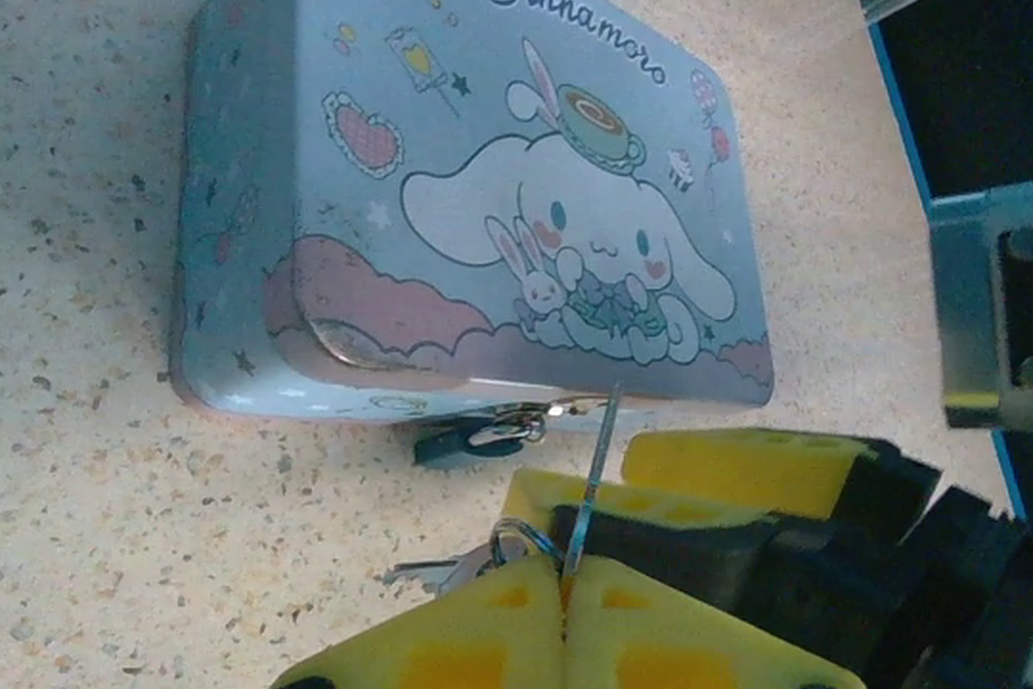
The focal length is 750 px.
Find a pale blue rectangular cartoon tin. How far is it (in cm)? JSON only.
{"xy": [463, 201], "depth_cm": 17.1}
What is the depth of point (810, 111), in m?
0.546
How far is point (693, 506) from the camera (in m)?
0.138
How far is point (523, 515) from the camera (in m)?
0.150
